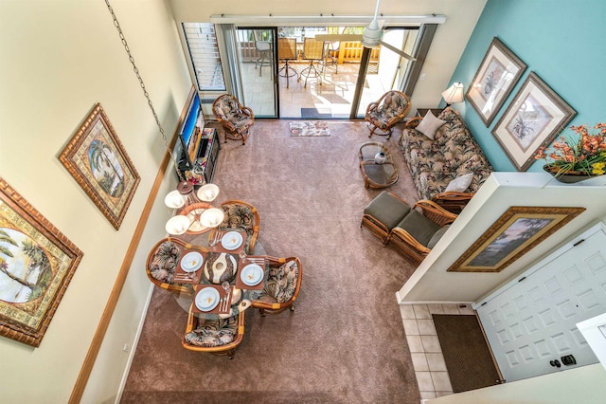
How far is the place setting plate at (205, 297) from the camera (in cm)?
325.8
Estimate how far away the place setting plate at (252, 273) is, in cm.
343.6
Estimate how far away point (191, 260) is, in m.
3.504
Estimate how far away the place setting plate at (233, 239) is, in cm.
371.9
